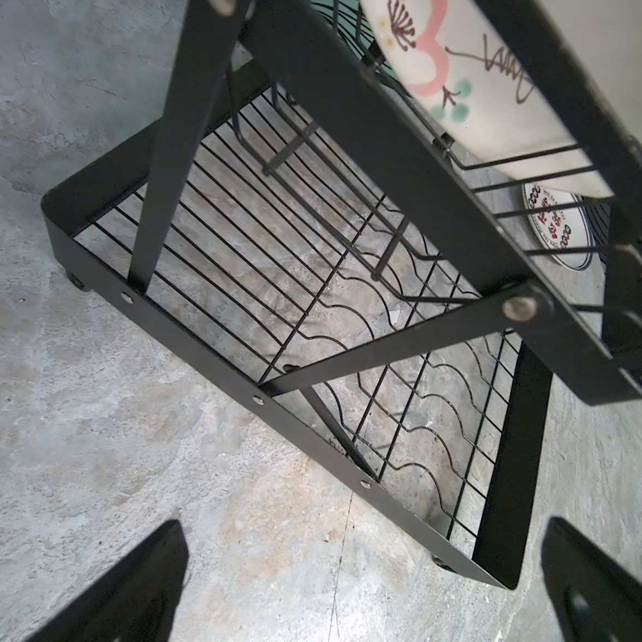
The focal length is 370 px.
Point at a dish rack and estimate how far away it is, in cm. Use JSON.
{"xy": [311, 256], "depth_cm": 35.3}
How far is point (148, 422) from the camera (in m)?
0.25
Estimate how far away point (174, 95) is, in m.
0.10
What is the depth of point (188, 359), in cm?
26.2
